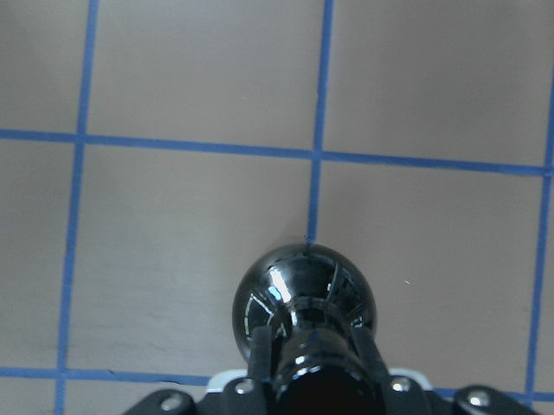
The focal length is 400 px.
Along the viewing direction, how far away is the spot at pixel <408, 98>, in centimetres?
41.9 centimetres.
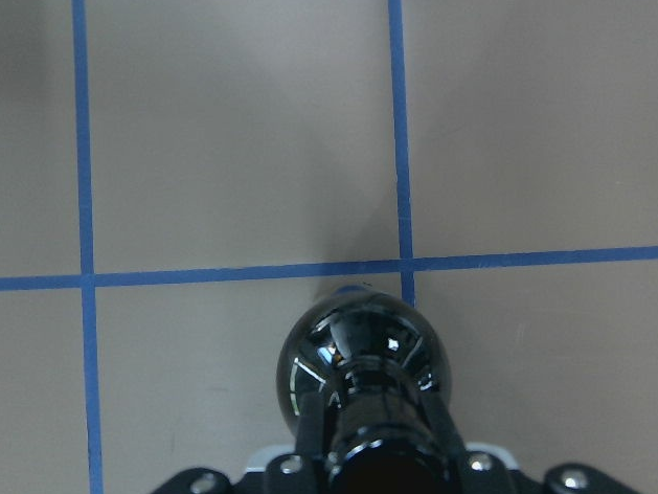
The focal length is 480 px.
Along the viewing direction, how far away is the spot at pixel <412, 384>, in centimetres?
15.4 centimetres.
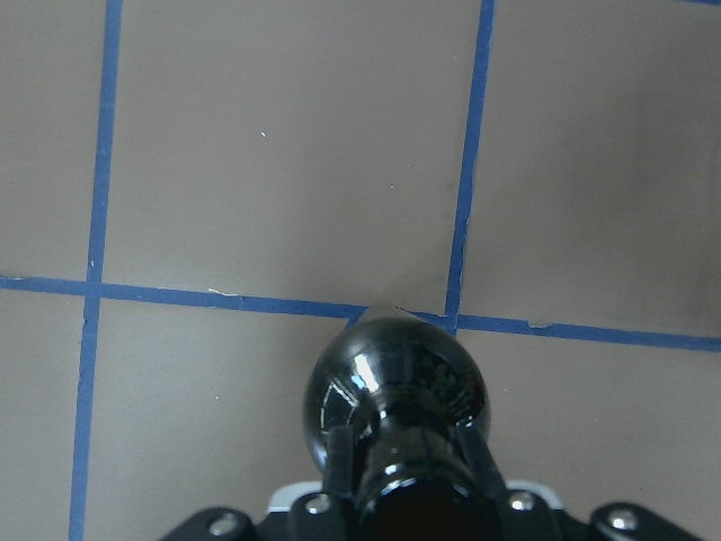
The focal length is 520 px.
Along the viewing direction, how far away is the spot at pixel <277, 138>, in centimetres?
34.9 centimetres.
